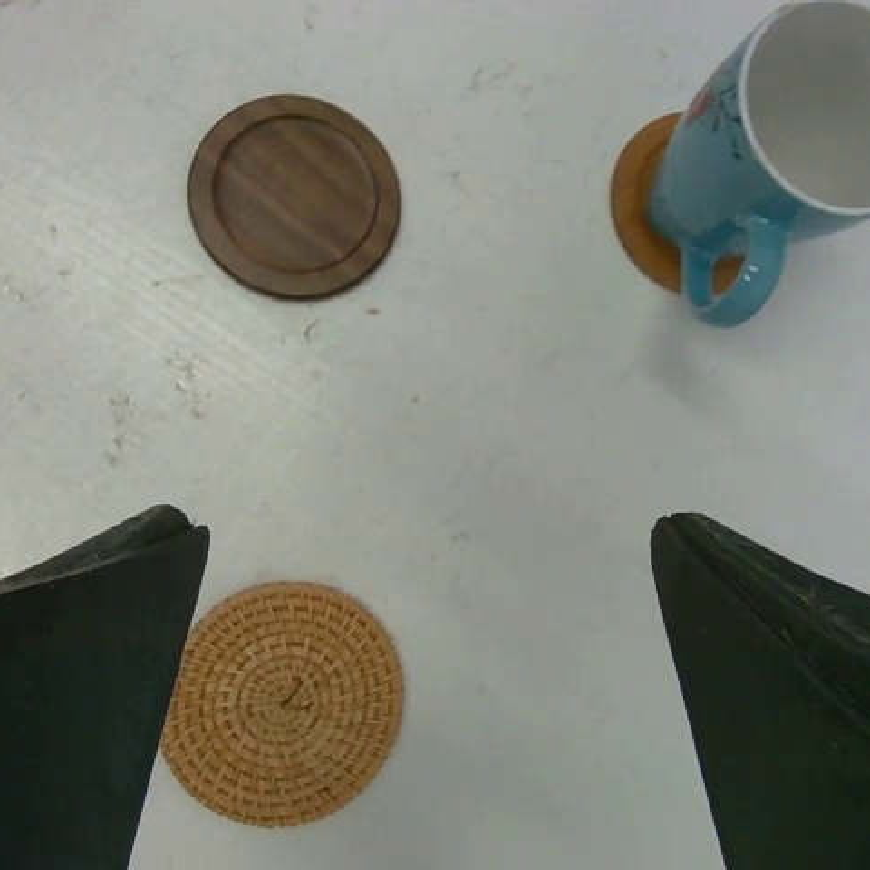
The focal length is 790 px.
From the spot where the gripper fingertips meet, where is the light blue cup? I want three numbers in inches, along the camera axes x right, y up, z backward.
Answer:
(6.2, 5.8, -7.2)
